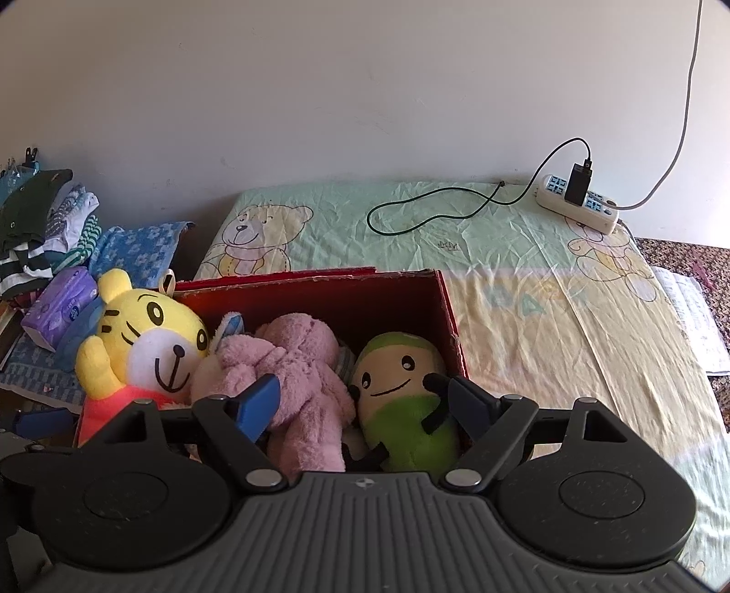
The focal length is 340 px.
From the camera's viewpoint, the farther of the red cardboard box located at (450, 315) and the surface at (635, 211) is the surface at (635, 211).
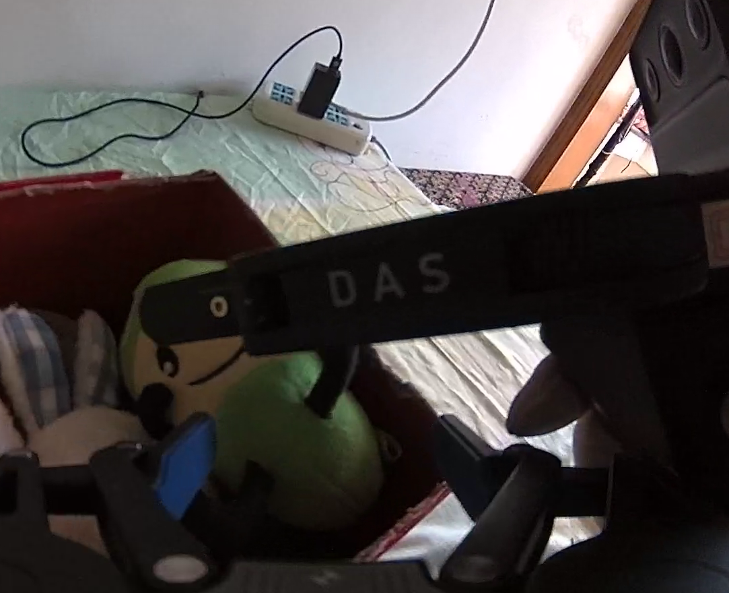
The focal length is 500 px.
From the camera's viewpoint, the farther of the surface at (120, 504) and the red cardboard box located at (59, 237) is the red cardboard box located at (59, 237).
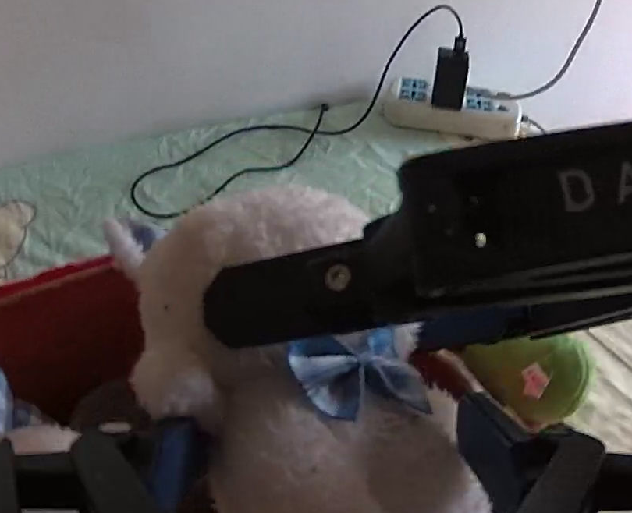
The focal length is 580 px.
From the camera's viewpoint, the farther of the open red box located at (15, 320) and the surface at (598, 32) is the surface at (598, 32).
